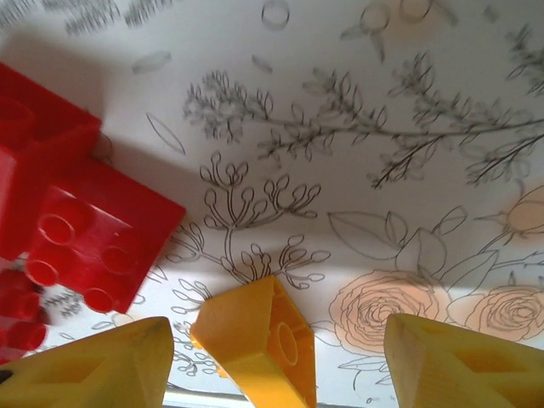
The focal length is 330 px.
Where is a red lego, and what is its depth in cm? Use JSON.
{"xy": [93, 229], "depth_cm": 8.6}
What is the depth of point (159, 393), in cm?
8.4
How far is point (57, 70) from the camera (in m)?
0.087
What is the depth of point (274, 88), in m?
0.084
